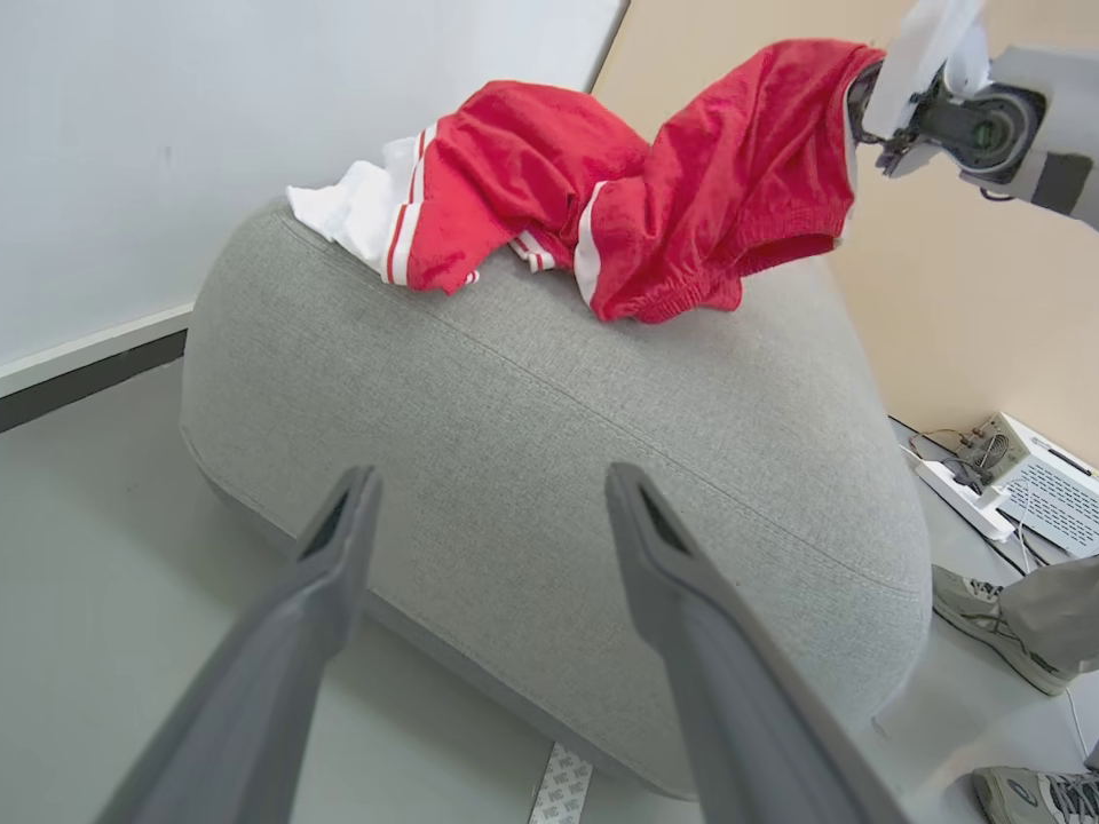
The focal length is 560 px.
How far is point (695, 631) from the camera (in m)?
0.07
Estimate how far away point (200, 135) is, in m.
0.55
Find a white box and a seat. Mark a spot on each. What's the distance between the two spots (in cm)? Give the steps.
White box: pixel (1051, 493), depth ≈ 121.2 cm
Seat: pixel (547, 434), depth ≈ 33.5 cm
Offset in the image plane ≈ 127.2 cm
Depth offset = 121.2 − 33.5 = 87.7 cm
Straight-line distance = √(offset in the image plane² + depth offset²) = √(127.2² + 87.7²) = 154.5 cm
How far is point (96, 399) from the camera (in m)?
0.61
